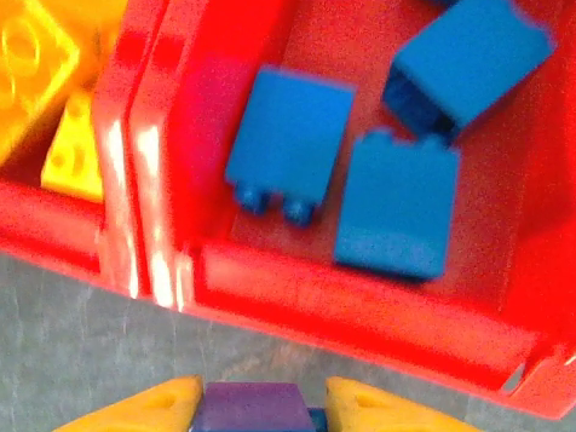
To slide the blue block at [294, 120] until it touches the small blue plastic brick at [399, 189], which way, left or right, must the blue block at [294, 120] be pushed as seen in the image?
right
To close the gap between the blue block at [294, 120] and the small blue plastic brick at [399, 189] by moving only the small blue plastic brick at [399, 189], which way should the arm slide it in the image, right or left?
left
